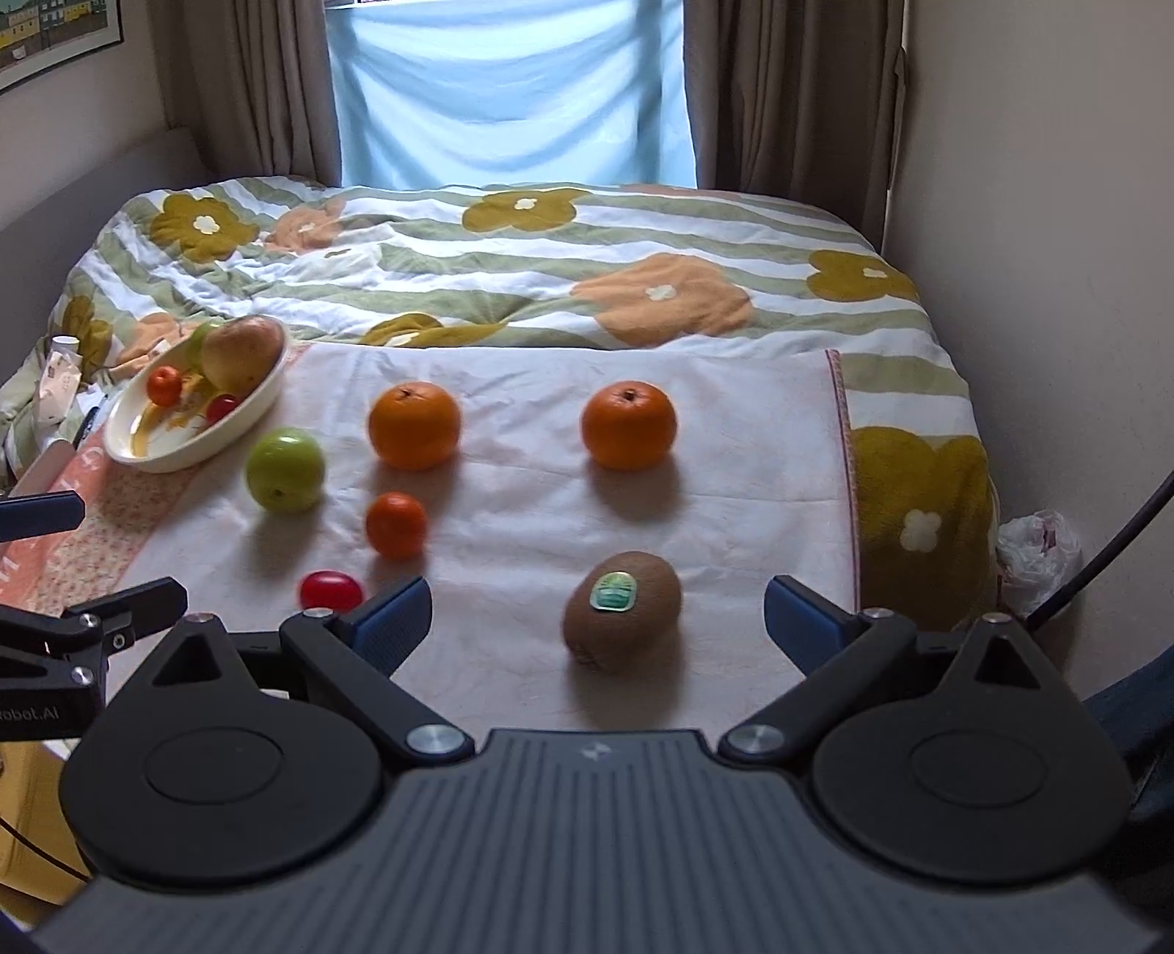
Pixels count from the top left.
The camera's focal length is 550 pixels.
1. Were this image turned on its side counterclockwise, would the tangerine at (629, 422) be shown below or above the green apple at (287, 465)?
above
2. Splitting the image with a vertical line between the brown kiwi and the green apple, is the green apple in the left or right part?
left
